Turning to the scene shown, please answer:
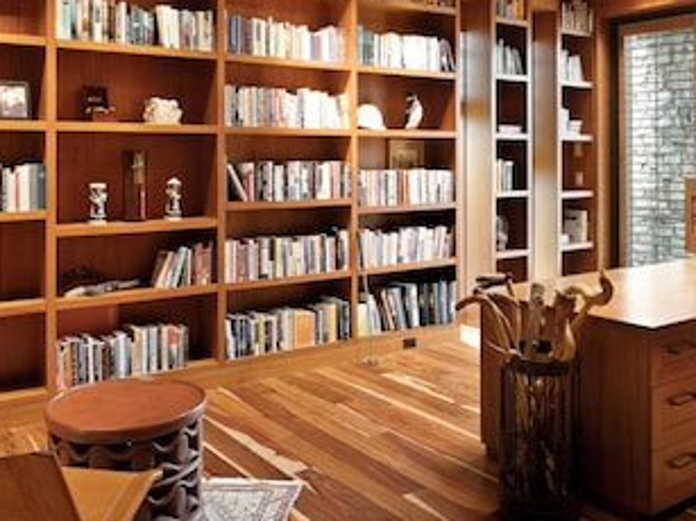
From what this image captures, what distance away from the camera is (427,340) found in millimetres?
5668

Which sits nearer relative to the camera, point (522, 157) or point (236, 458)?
point (236, 458)

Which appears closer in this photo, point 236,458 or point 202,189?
point 236,458

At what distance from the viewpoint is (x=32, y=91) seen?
452cm

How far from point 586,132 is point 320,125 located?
7.74 feet

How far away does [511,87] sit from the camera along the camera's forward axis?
6166 millimetres

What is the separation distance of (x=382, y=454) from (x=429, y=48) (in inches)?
118

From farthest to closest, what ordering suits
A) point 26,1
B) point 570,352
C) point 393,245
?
point 393,245 > point 26,1 > point 570,352

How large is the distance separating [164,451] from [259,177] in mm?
2492

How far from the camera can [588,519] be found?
280 cm

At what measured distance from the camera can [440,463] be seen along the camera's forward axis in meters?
3.43

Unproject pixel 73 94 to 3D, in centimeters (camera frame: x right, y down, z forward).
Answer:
(-141, -88, 471)

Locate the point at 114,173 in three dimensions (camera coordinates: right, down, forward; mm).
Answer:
(-1243, -477, 4863)

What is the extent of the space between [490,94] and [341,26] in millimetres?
1145

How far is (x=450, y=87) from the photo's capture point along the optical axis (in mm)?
5705

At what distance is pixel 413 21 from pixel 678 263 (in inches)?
110

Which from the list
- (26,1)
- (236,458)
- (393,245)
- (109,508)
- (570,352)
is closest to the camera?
(109,508)

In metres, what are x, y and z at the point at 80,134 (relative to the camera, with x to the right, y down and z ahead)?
(-1.39, -0.67, 4.77)

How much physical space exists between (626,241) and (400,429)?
316 cm

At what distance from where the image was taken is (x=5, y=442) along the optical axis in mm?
4132

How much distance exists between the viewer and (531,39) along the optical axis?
238 inches

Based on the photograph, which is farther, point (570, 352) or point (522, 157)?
point (522, 157)

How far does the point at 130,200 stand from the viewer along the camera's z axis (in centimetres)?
479
